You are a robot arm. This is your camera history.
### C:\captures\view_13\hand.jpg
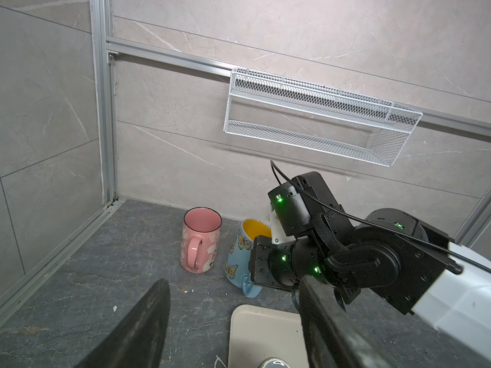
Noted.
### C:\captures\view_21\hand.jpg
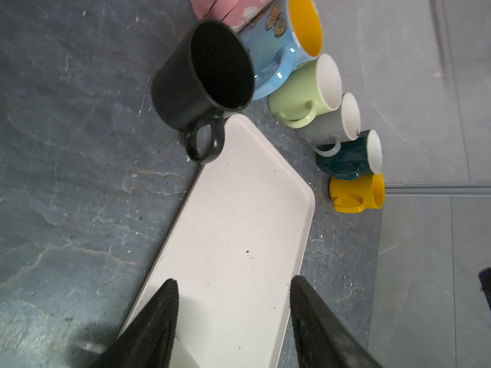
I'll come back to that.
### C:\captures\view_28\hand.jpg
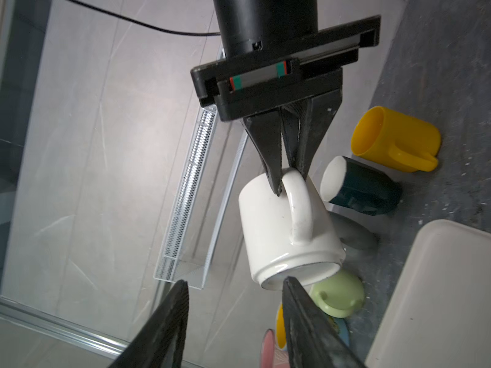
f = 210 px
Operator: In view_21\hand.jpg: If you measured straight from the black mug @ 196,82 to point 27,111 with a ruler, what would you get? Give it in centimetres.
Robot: That's roughly 14.8 cm.
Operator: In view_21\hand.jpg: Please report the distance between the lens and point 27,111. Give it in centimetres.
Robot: It's roughly 16.6 cm from the lens.
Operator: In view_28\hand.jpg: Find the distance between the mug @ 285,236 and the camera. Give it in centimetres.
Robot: It's about 16.1 cm away.
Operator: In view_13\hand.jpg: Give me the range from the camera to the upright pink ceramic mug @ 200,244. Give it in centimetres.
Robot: Approximately 43.7 cm.
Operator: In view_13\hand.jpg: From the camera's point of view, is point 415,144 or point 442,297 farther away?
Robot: Point 415,144 is further away.
